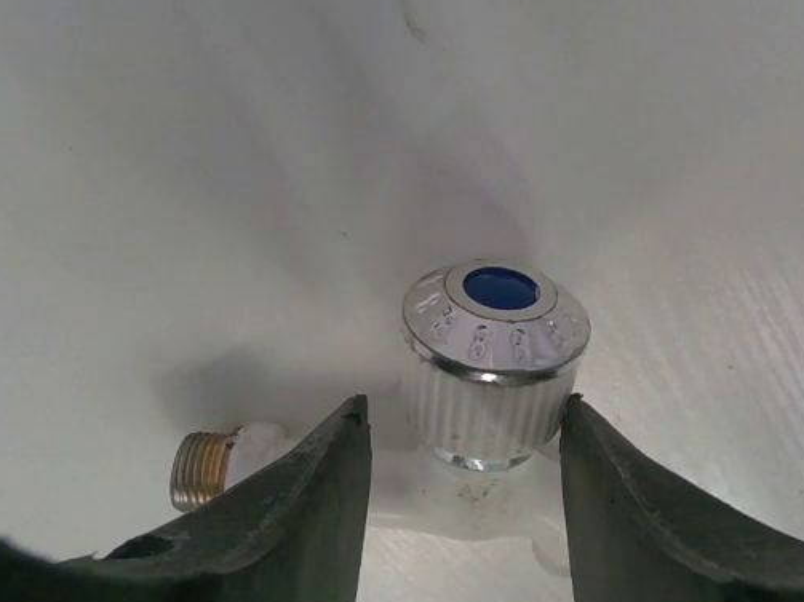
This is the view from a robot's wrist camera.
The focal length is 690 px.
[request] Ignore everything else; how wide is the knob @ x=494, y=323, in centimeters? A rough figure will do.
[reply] roughly 3cm
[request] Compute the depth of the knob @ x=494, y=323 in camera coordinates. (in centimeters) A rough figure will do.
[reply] About 13cm from the camera.
